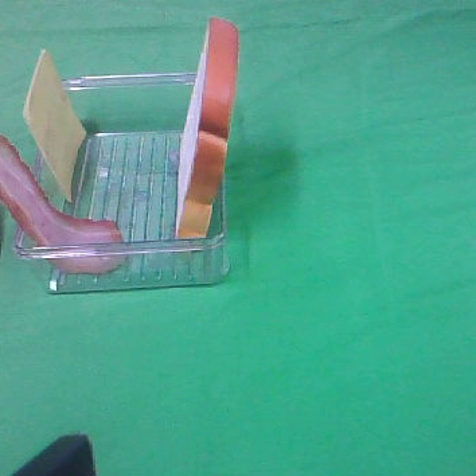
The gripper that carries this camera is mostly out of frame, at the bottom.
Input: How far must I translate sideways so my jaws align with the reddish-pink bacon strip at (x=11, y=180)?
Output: Left by 16.2 cm
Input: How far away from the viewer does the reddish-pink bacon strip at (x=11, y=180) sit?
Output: 42.2 cm
